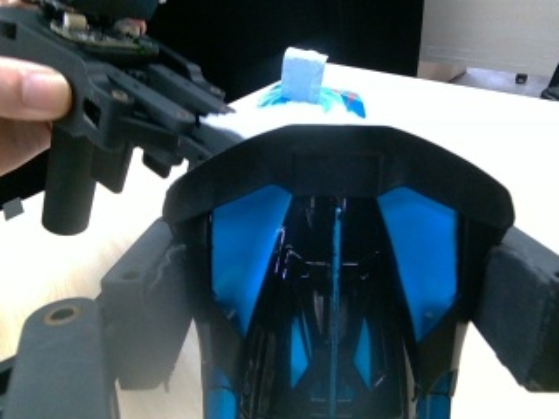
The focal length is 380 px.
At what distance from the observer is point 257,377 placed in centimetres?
8.3

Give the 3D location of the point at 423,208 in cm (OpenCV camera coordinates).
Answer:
(2.9, 0.0, 7.4)

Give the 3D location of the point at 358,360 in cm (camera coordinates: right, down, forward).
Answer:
(1.8, 3.3, 8.3)

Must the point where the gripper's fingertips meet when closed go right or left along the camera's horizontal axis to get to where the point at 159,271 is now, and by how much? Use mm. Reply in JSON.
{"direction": "left", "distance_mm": 34}

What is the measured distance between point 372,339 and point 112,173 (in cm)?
14.1

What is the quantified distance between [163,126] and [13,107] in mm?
51

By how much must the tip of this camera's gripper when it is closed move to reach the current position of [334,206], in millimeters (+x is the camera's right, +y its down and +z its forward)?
(-1, -7, -34)

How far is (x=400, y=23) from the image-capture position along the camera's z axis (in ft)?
4.214

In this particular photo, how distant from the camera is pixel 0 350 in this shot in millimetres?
292

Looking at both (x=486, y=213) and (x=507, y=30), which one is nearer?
(x=486, y=213)

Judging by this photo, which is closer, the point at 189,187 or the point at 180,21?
the point at 189,187

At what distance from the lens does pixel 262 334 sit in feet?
0.268

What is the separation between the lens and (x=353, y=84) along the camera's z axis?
0.565 metres

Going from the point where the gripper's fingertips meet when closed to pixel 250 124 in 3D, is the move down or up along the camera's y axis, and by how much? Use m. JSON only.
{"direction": "up", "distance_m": 0.041}

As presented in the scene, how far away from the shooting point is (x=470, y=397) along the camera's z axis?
7.65 inches

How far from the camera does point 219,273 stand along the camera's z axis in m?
0.078

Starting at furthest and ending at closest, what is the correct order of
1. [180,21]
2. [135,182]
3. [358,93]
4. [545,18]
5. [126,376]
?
[545,18] → [180,21] → [358,93] → [135,182] → [126,376]

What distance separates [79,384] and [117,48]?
0.155 metres

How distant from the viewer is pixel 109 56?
0.161 metres

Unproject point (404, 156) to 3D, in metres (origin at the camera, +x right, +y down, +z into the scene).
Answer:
(0.023, -0.010, 0.069)

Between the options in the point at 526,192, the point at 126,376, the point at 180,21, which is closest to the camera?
the point at 126,376

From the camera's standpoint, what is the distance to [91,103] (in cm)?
14.3

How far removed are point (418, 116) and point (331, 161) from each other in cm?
42.3

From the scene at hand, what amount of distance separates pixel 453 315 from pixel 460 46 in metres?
1.910

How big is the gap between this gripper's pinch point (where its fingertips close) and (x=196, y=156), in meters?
0.062

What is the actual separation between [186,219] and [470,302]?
63mm

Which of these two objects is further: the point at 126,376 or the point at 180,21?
the point at 180,21
